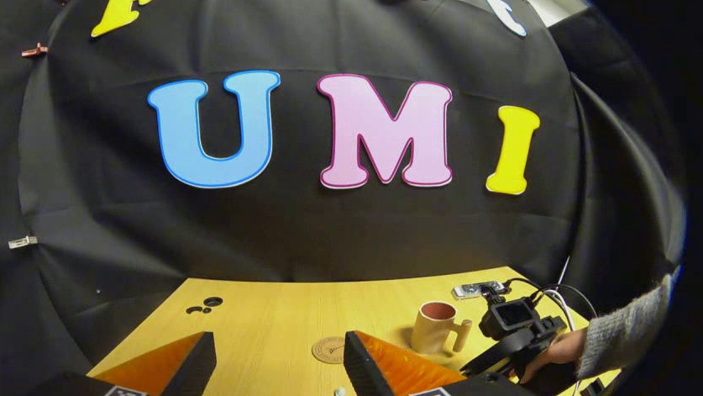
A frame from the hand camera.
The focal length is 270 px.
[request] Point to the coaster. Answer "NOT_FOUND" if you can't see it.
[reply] (329,349)
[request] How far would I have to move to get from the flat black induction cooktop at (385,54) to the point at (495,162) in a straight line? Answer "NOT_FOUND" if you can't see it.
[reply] NOT_FOUND
